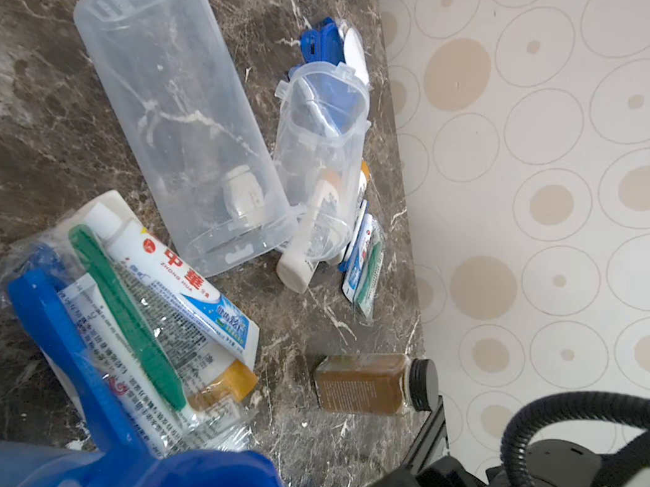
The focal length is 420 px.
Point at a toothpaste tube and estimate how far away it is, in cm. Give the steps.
Position in the image: (133, 247)
Endpoints: (90, 202), (255, 359)
Size in the image = sqrt((255 - 90)^2 + (359 - 202)^2) = 228 px
True size: about 10.6 cm
Depth = focal length * true size / size in the image = 420 * 10.6 / 228 = 19.5 cm
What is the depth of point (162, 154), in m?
0.235
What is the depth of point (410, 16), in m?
0.720
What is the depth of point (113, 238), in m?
0.181
